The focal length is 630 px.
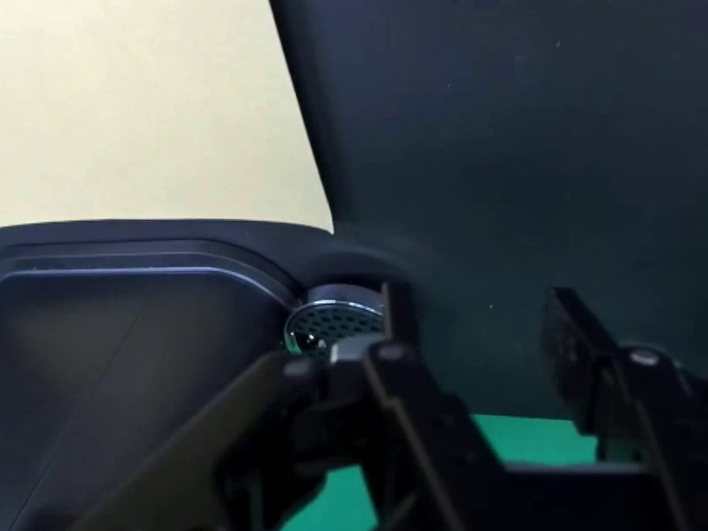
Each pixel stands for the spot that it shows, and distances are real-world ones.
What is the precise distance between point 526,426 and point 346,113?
11.64 inches

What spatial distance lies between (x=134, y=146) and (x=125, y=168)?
21 millimetres

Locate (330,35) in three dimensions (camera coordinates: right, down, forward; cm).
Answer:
(-1.2, -11.4, 31.3)

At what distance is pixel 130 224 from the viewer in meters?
0.438

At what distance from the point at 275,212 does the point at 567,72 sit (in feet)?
0.626

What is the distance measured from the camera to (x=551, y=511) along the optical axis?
8.8cm

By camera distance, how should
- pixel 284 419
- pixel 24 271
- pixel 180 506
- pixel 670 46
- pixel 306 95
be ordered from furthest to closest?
pixel 24 271 → pixel 306 95 → pixel 670 46 → pixel 284 419 → pixel 180 506

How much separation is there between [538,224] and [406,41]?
13.3cm

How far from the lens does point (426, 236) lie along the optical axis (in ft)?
1.284

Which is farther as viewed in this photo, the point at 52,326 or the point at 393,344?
the point at 52,326

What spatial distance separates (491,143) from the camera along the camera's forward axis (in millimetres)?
336

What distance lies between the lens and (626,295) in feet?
1.281

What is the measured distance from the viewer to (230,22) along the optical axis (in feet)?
1.029

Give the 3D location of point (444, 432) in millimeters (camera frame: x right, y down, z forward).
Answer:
(14, 25, 95)

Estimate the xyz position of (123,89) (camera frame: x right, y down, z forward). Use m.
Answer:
(-0.129, -0.099, 0.356)

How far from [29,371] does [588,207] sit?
34.8cm

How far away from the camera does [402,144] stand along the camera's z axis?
0.349 meters

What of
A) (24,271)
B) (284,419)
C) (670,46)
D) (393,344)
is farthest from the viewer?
(24,271)

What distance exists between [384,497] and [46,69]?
339 millimetres

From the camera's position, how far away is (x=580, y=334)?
0.459 ft

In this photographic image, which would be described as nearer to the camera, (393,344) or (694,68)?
(393,344)

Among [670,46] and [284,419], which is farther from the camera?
[670,46]

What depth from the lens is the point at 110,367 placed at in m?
0.383
